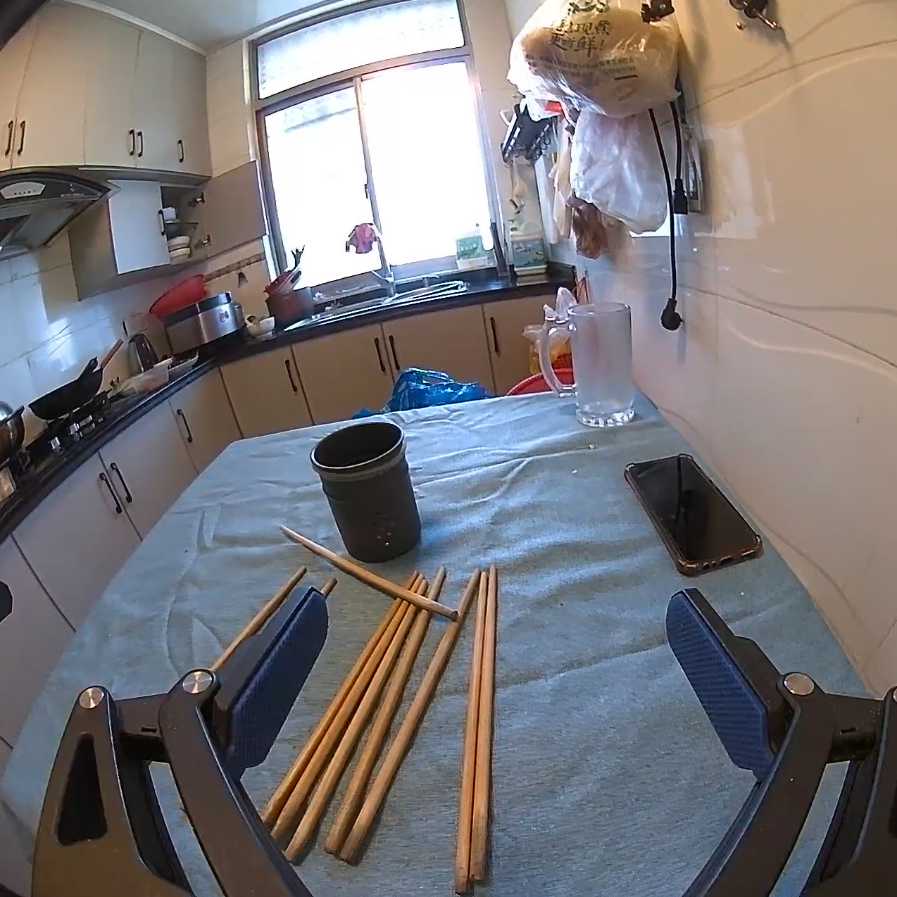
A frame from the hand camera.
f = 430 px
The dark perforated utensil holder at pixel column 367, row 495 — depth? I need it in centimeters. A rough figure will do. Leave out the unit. 33
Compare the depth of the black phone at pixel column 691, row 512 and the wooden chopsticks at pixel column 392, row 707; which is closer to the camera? wooden chopsticks
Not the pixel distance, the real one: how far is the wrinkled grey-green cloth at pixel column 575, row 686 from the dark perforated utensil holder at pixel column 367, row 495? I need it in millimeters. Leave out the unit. 210
